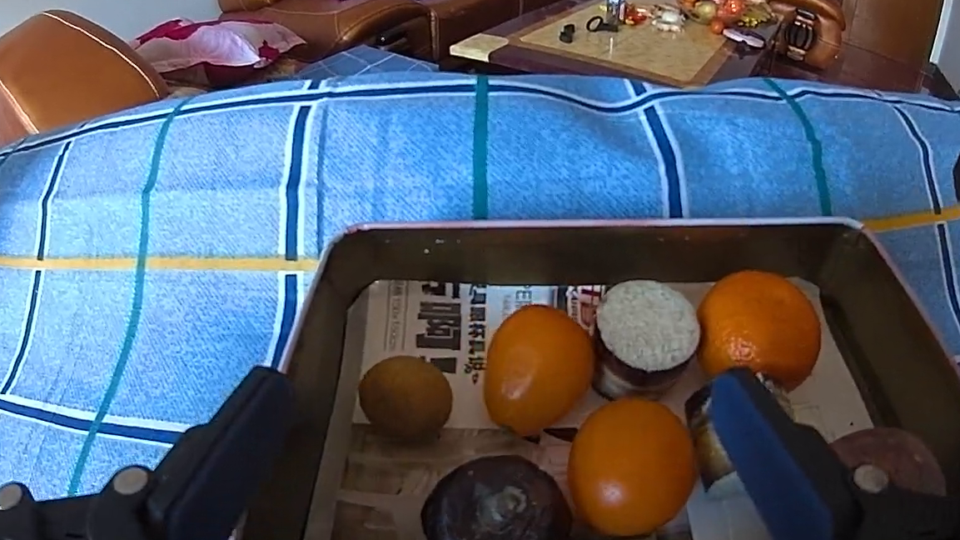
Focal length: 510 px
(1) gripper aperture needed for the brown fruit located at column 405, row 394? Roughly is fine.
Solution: 0.03 m.
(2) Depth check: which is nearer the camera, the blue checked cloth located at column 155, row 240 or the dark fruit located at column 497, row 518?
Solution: The dark fruit.
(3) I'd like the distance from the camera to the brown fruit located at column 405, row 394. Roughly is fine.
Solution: 0.15 m.
